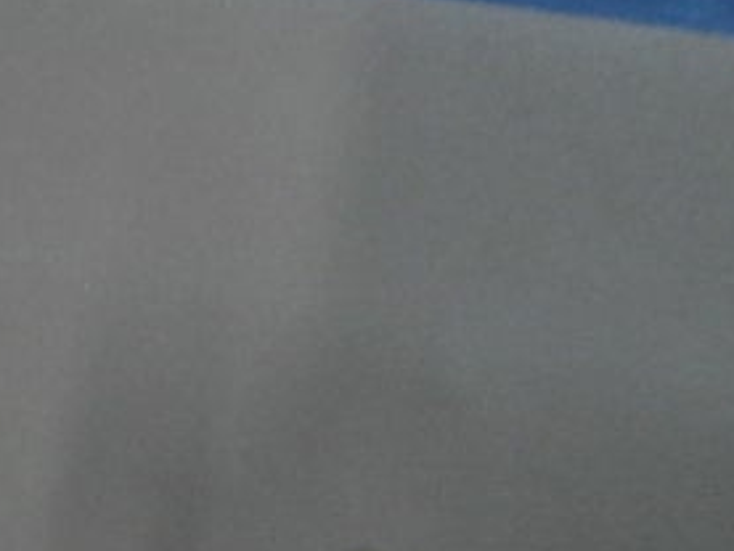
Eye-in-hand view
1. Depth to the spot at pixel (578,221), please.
about 10.5 inches
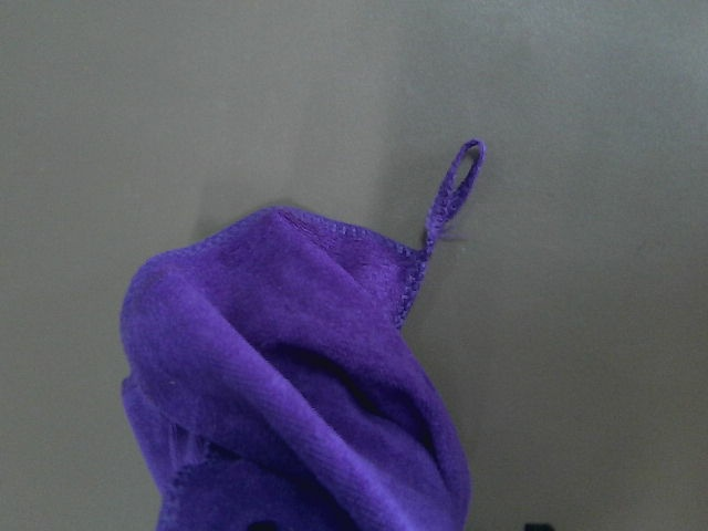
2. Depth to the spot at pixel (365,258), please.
about 7.9 inches
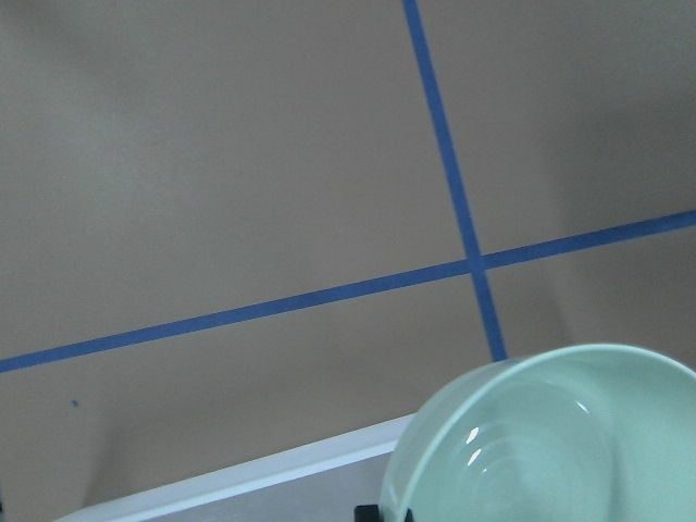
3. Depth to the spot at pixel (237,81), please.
about 15.0 inches
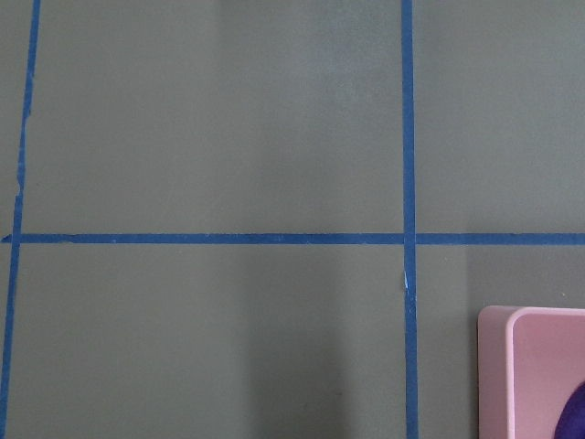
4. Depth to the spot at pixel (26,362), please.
about 16.9 inches
